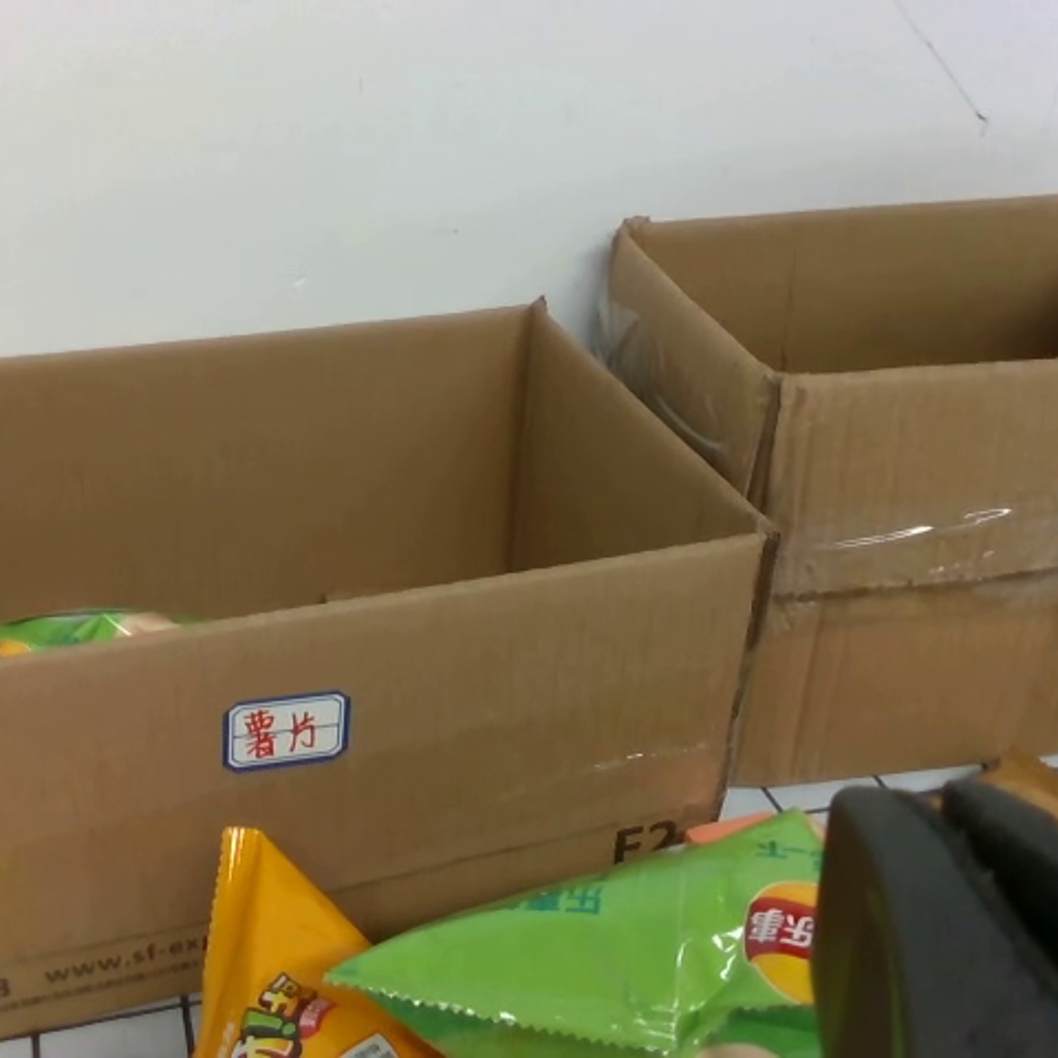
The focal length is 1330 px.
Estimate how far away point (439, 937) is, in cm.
32.7
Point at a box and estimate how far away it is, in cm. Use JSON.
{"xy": [929, 571], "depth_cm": 49.8}
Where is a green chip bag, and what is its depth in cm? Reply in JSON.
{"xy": [660, 957], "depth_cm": 31.5}
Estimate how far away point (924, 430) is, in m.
0.465
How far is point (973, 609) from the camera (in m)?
0.512
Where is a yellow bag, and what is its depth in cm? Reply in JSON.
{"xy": [276, 931], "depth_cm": 35.7}
